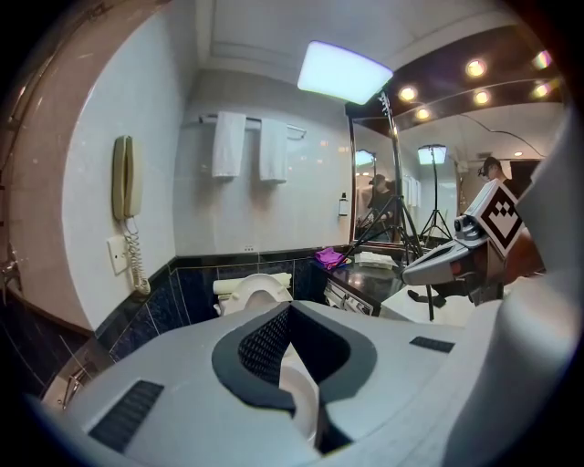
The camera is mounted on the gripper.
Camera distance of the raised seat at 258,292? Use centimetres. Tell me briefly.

From the viewpoint of this photo, the raised seat at 258,292 is 59.8 cm away.

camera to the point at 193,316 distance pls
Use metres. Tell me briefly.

The point at 193,316 appears at a camera distance of 0.666 m.

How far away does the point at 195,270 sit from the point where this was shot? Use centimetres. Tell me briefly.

The distance between the lens and the point at 195,270 is 65.4 cm.

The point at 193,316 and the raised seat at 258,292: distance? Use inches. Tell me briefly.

The distance separating the point at 193,316 and the raised seat at 258,292 is roughly 20.0 in.

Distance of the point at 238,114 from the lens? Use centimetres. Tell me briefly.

The camera is separated from the point at 238,114 by 56.4 cm.

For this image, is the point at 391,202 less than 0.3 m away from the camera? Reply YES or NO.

NO

